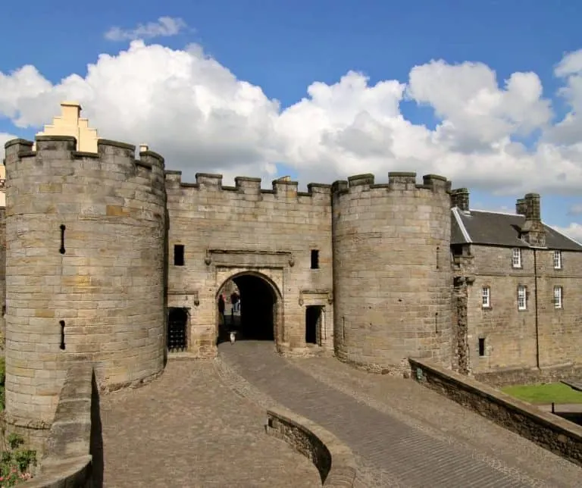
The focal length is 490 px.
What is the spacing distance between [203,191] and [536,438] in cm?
1338

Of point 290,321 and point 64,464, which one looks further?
point 290,321

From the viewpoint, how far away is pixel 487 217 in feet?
94.7

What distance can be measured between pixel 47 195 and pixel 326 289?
11.1 meters

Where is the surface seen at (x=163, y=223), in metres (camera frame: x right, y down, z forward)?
(-4.23, -0.67, 16.36)

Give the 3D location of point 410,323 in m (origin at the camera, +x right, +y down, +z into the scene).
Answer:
(4.38, 2.91, 18.12)

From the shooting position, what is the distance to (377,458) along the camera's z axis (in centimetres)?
1109

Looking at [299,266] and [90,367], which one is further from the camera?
[299,266]

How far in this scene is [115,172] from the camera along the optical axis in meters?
14.5

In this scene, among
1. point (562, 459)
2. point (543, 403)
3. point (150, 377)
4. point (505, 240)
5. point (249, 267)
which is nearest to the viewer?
point (562, 459)

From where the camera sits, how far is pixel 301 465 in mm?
10695

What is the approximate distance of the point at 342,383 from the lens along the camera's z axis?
16.6 metres

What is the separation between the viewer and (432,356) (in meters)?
18.3

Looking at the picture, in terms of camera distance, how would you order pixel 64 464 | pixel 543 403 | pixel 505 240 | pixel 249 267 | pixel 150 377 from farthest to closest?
pixel 505 240
pixel 543 403
pixel 249 267
pixel 150 377
pixel 64 464

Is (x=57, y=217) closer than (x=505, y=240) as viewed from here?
Yes

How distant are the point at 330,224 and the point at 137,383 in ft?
32.5

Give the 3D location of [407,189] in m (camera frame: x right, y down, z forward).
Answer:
(4.37, -2.06, 18.55)

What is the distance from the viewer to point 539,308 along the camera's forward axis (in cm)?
2800

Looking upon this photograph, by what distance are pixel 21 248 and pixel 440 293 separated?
46.9ft

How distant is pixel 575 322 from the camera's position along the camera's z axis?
29656mm

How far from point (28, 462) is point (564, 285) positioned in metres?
28.7

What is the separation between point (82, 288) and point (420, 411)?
34.0 feet

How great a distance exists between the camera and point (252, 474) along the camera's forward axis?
10062 millimetres
